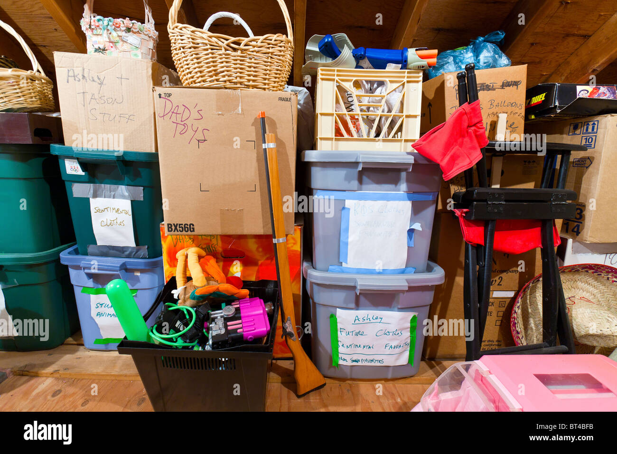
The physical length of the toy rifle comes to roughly 1.0 m.
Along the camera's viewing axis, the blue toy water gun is 1.3 m out.
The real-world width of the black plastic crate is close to 0.4 m.
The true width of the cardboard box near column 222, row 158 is 0.5 m.
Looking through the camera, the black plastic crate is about 1.0 m away.
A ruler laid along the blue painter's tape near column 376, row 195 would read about 0.4 m.
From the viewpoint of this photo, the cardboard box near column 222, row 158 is 1.2 m away.
